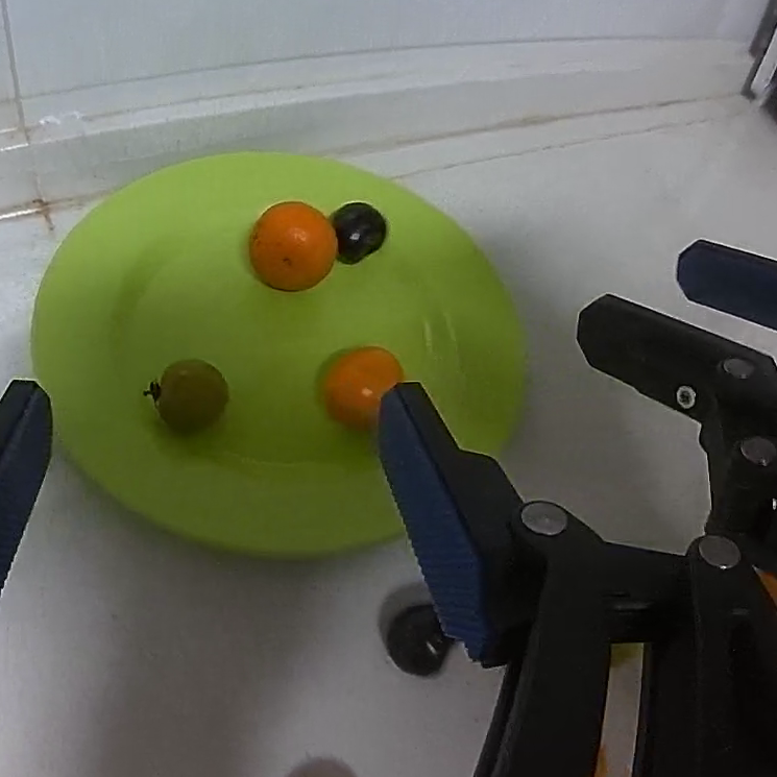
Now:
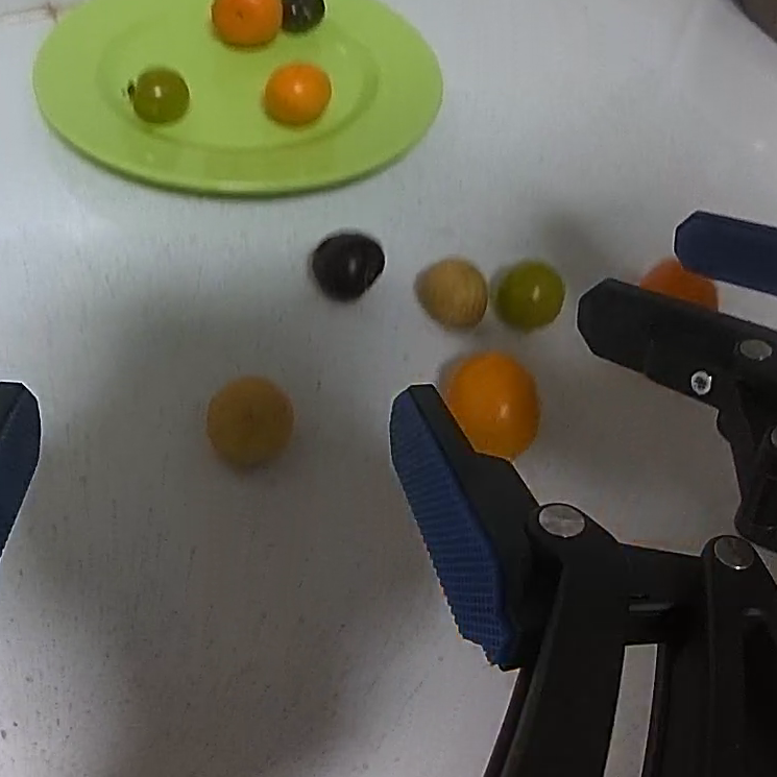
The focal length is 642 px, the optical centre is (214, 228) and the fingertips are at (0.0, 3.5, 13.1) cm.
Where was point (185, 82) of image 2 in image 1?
[221, 376]
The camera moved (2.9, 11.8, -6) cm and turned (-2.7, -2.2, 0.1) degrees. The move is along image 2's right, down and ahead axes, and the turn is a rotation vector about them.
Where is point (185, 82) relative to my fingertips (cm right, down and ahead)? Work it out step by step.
Same point in image 1: (221, 376)
Lens distortion: small
Without the rotation = (221, 376) rotated by (2.7, 2.2, -0.1) degrees = (246, 345)
Shift in y = 345 - 82 = 263 px
Pixels from centre = 345 - 228 = 117 px
Depth = (focal length * move down - pixels from centre * move ahead) / shift = (642 * 11.8 - 117 * (-6)) / 263 = (7575.6 - (-702)) / 263 = 8277.6 / 263 = 31.5 cm
Right of the camera ~ -1.5 cm
Down from the camera ~ -7.3 cm
From the fingertips = (right, down, depth) - fingertips = (-1.5, -7.3, 31.5) - (0.0, 3.5, 13.1) = (-1.5, -10.8, 18.4) cm
Is that point where the fingertips would close? no
